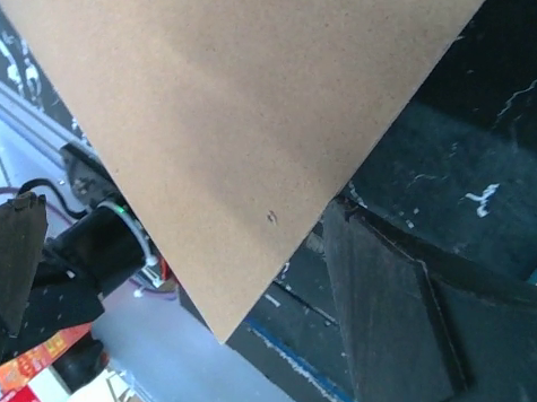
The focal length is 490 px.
Q: how far ahead along the gripper direction is the brown fibreboard backing at (239,6)
A: About 8.9 cm, forward only.
Q: how much left or right till im lined up with the brown fibreboard backing at (239,6)
A: 2.3 cm right, more or less.
